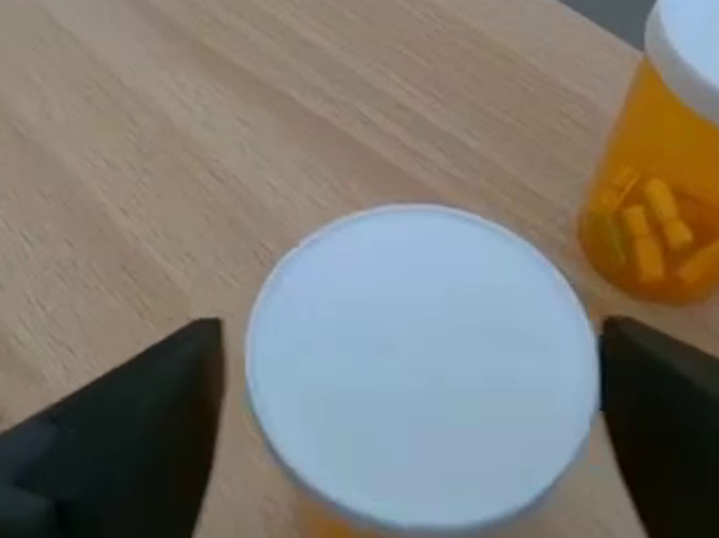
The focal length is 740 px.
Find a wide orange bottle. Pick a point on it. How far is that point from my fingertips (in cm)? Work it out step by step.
Where the fingertips would meet: at (416, 349), depth ≈ 10.9 cm
Wide orange bottle: at (416, 400), depth ≈ 8.6 cm
Ahead = object depth − fingertip depth = 8.6 − 10.9 = -2.3 cm
Right of the fingertips ≈ -0.2 cm
Down from the fingertips ≈ 0.2 cm
Distance = √(ahead² + right² + down²) = √((-2.3)² + (-0.2)² + 0.2²) = 2.3 cm
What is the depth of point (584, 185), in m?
0.186
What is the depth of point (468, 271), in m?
0.093
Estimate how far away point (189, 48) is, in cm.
21.6
